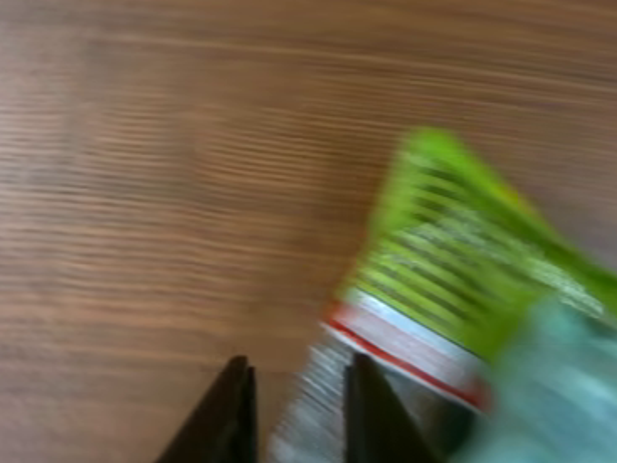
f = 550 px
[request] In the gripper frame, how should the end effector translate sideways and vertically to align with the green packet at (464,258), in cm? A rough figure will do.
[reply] It's 6 cm to the right and 3 cm down.
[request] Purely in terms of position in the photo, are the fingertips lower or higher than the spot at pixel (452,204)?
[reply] The fingertips are lower in the photo.
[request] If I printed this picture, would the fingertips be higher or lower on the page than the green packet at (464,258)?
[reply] In the picture, the fingertips appear lower than the green packet at (464,258).
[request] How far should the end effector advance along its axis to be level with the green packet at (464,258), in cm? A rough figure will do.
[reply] Approximately 9 cm.
